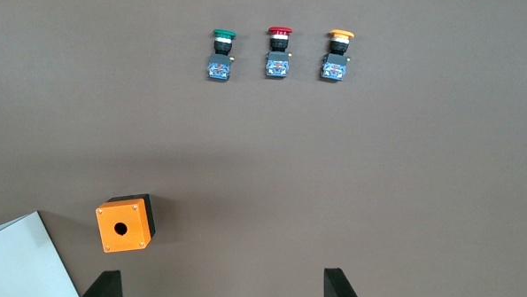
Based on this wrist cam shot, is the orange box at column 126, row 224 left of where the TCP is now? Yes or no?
yes
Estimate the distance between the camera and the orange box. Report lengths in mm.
560 millimetres
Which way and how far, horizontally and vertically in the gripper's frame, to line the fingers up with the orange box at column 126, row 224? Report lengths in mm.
left by 181 millimetres, down by 107 millimetres
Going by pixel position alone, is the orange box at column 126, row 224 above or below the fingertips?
above
